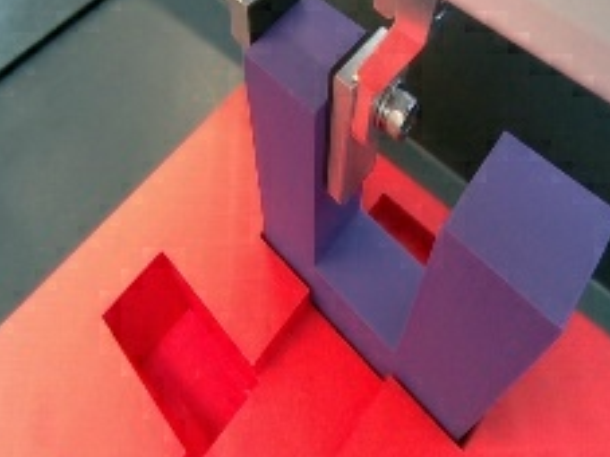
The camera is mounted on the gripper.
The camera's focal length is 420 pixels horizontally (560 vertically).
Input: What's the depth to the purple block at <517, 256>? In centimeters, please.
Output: The depth is 10 cm.
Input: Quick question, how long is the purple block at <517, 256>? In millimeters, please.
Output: Looks like 77 mm.
